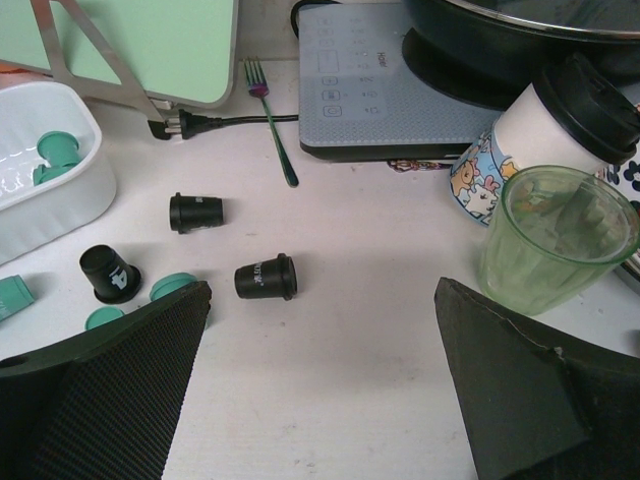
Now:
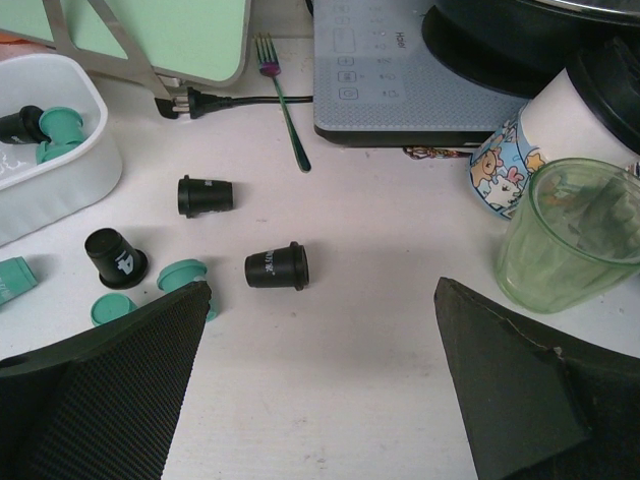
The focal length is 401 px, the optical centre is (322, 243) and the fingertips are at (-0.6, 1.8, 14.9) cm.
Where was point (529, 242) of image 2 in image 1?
[504, 247]
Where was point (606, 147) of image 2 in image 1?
[574, 155]
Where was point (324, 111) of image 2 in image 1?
[309, 128]
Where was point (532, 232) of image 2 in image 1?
[506, 237]
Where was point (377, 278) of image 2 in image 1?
[364, 286]
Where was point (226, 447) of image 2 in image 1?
[218, 454]
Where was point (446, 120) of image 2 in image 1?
[426, 133]
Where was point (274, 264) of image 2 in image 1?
[263, 275]
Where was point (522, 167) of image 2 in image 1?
[497, 175]
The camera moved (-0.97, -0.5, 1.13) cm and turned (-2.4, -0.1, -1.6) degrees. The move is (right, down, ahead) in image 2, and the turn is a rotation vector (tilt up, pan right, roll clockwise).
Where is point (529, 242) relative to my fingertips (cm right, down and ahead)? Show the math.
Match in image 1: (504, 247)
Lens distortion: small
Without the rotation = (504, 247) rotated by (2.4, 0.1, 1.6) degrees = (505, 235)
Disparity in x = 505 - 529 = -24 px
Pixels from centre = 505 - 322 = 183 px
Depth = (focal length · move right - pixels from centre · move ahead) / disparity = (401 · (-0.97) - 183 · 1.13) / (-24) = (-388.97 - 206.79) / (-24) = -595.76 / (-24) = 24.8 cm
Right of the camera = (x - centre x) · depth / focal length = (529 - 322) · 24.8 / 401 = 12.8 cm
Down from the camera = (y - centre y) · depth / focal length = (242 - 243) · 24.8 / 401 = -0.1 cm
From the fingertips = (right, down, depth) - fingertips = (12.8, -0.1, 24.8) - (-0.6, 1.8, 14.9) = (13.4, -1.9, 9.9) cm
Would closing now pinch that exact spot? no
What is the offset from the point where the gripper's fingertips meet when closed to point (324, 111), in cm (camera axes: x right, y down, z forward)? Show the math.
Match in image 1: (309, 128)
Lens distortion: small
Without the rotation = (309, 128) rotated by (2.4, 0.1, 1.6) degrees = (313, 109)
Disparity in x = 313 - 324 = -11 px
Pixels from centre = 313 - 322 = -9 px
Depth = (focal length · move right - pixels from centre · move ahead) / disparity = (401 · (-0.97) - (-9) · 1.13) / (-11) = (-388.97 - (-10.17)) / (-11) = -378.8 / (-11) = 34.4 cm
Right of the camera = (x - centre x) · depth / focal length = (324 - 322) · 34.4 / 401 = 0.2 cm
Down from the camera = (y - centre y) · depth / focal length = (111 - 243) · 34.4 / 401 = -11.3 cm
From the fingertips = (right, down, depth) - fingertips = (0.2, -11.3, 34.4) - (-0.6, 1.8, 14.9) = (0.8, -13.1, 19.5) cm
Would closing now pinch that exact spot? no
